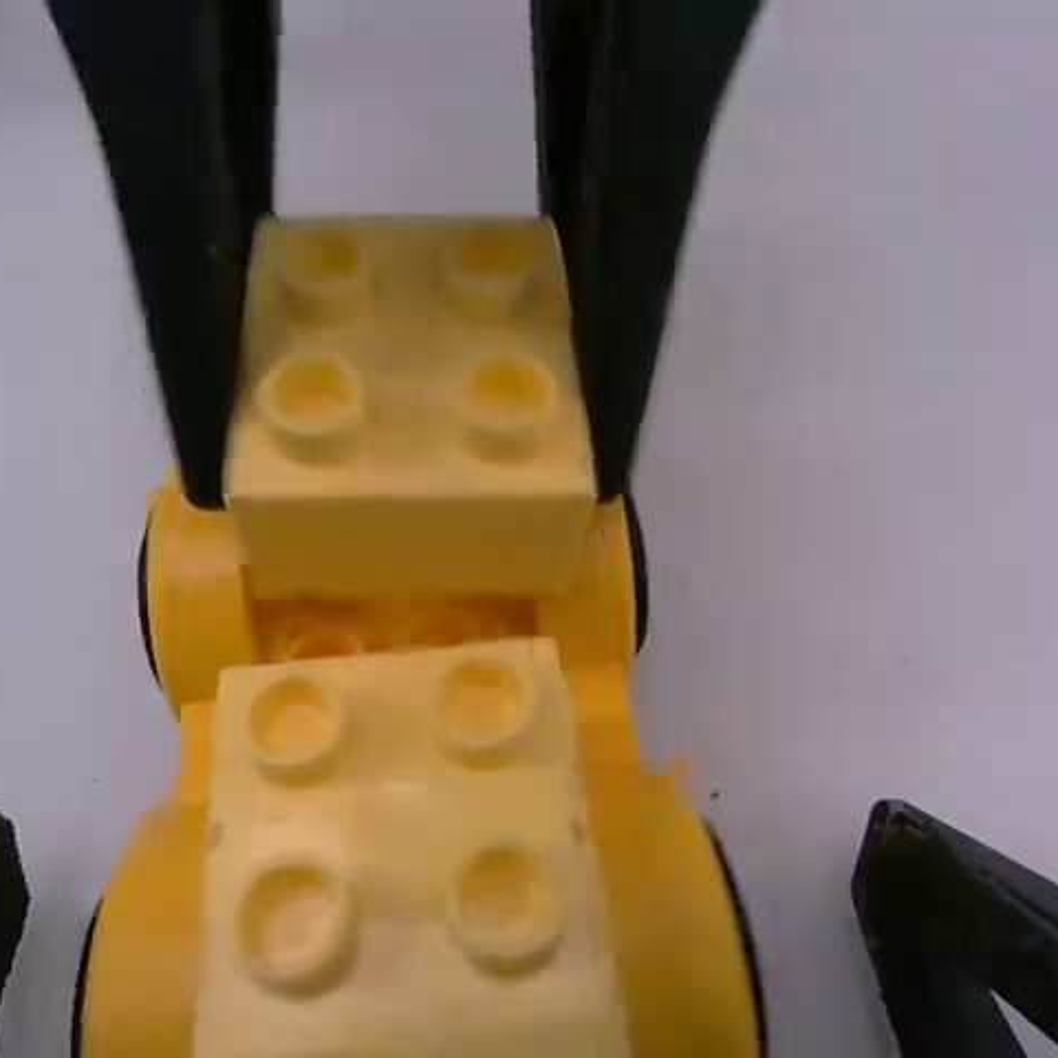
[request] How wide is the light yellow block located at (411, 457), for grasping purposes?
A. 32 millimeters
B. 103 millimeters
C. 57 millimeters
[reply] A
